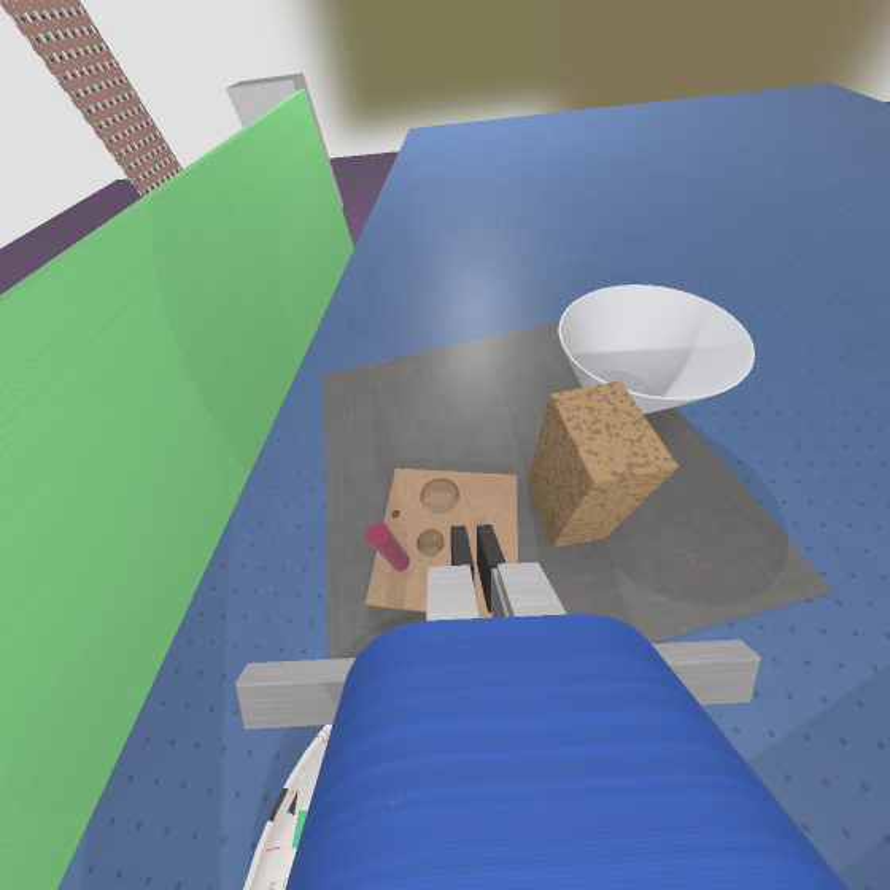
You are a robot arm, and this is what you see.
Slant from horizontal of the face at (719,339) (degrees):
61
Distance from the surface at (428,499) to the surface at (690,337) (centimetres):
28.9
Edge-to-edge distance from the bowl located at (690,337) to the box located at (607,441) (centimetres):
3.4
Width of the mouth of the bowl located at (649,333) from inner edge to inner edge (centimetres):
14.5
